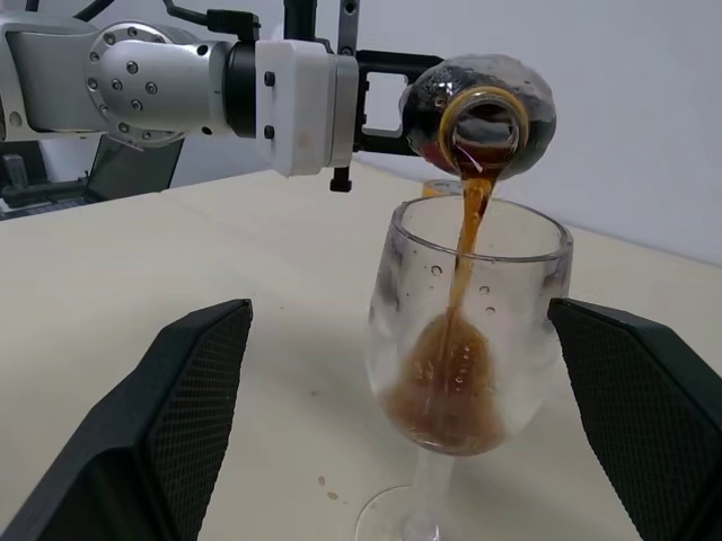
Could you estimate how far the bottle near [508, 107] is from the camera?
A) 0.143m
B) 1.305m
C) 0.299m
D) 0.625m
A)
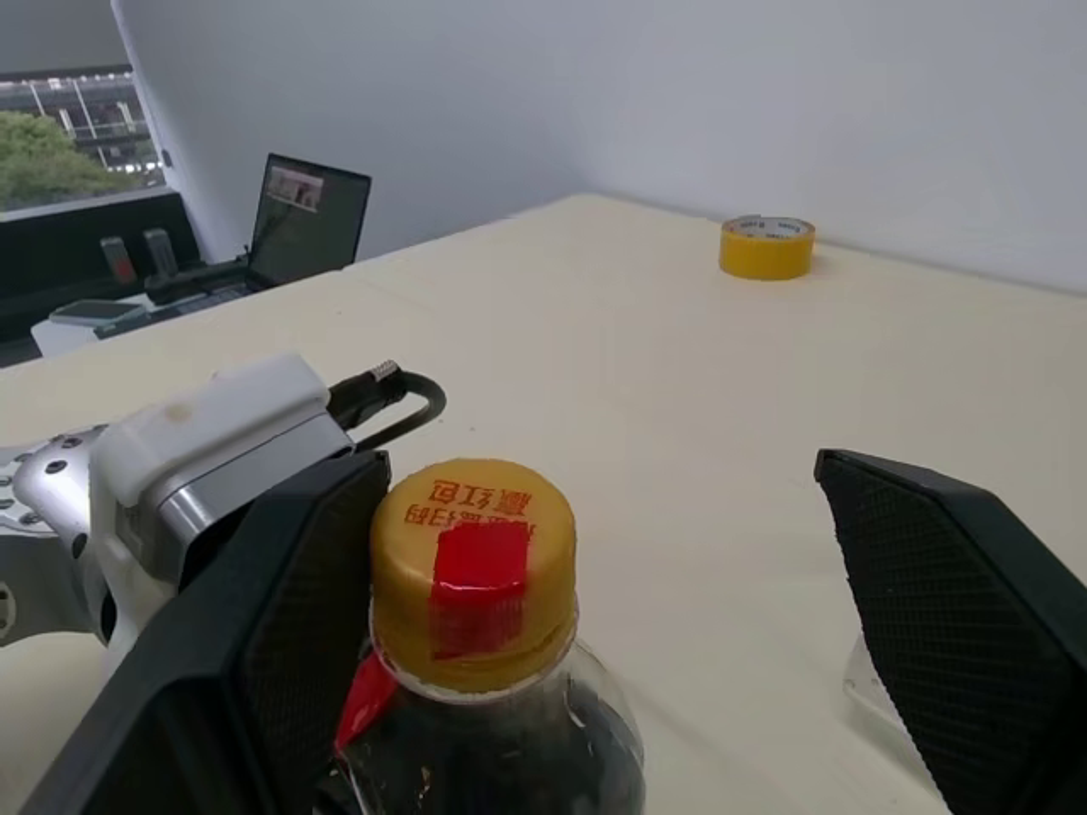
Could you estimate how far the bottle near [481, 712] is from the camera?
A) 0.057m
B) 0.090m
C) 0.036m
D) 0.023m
B)
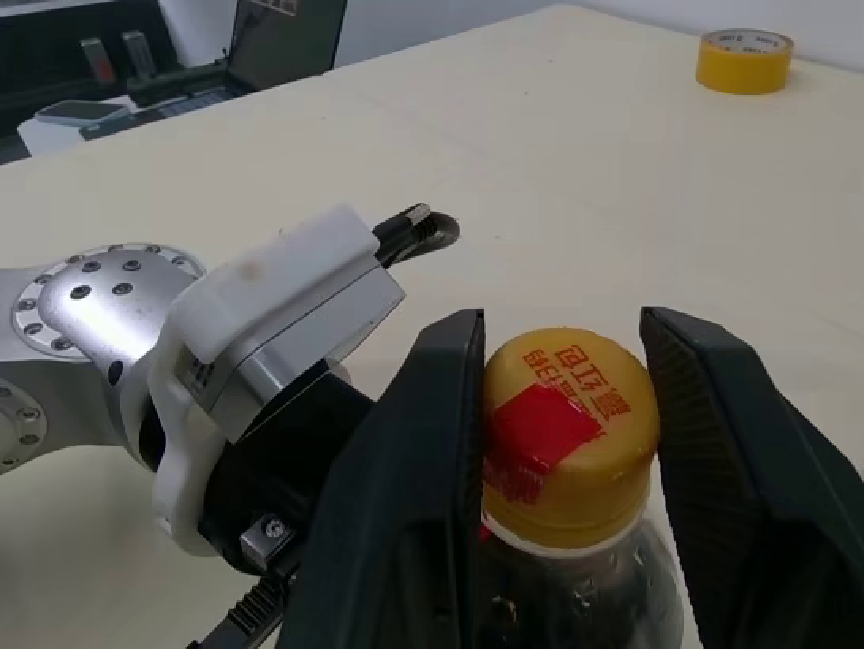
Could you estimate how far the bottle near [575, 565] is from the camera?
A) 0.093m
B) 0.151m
A)
